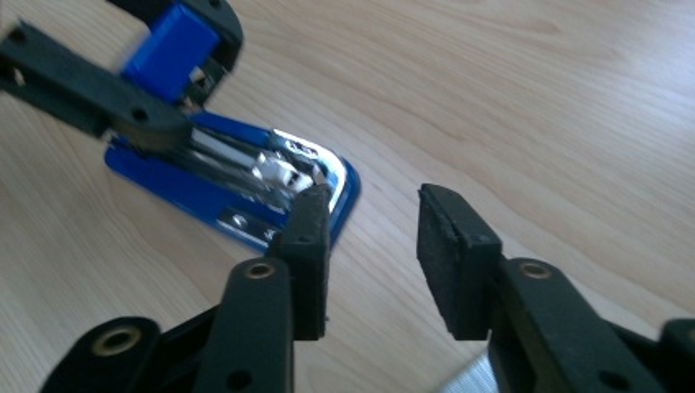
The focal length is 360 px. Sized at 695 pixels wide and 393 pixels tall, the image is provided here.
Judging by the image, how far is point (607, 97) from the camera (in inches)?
7.17

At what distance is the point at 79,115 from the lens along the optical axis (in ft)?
0.271

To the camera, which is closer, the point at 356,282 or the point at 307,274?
the point at 307,274

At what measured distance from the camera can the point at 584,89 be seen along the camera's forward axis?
18.6 cm

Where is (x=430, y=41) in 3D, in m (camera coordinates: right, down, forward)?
(0.050, -0.092, 0.211)

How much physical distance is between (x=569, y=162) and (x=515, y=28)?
0.092 m

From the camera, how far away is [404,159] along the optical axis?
0.592 feet

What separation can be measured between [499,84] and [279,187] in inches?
5.17

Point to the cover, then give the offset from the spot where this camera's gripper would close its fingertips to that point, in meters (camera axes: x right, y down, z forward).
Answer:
(168, 49), offset (-0.052, -0.042, -0.027)

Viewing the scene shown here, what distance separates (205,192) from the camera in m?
0.170

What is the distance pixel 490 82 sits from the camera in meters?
0.194

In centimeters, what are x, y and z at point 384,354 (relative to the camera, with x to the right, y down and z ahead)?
(1.5, 6.5, 14.4)

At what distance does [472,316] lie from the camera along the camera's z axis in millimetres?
73

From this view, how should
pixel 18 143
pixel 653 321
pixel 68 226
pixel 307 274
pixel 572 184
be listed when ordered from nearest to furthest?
pixel 307 274 < pixel 653 321 < pixel 572 184 < pixel 68 226 < pixel 18 143

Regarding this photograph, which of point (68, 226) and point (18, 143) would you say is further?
point (18, 143)

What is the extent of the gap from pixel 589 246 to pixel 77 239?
245 millimetres

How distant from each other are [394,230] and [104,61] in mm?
223

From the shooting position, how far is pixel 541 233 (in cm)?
15.7

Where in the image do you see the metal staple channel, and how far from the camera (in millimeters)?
(271, 167), 155 millimeters
